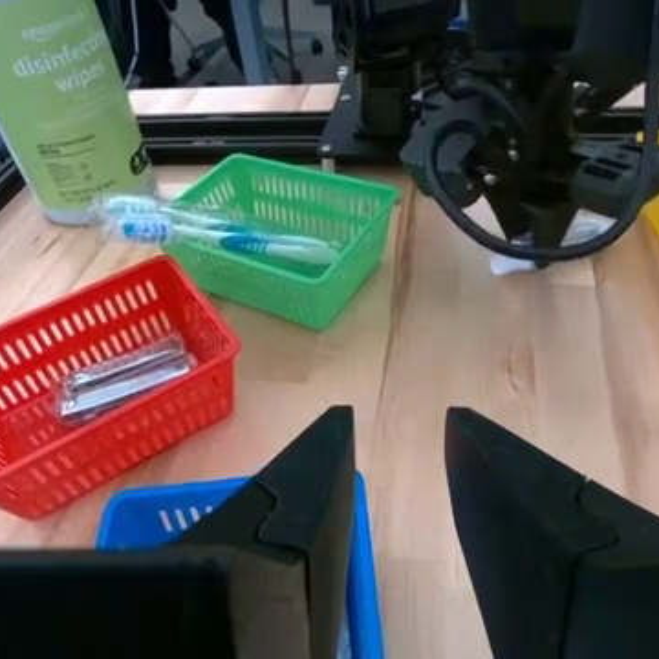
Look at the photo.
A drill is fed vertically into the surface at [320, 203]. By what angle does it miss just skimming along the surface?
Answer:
12°
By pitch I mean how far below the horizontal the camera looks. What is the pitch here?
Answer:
44°
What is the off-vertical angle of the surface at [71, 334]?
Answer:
11°
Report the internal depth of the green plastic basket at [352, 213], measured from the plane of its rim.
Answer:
1.7 inches
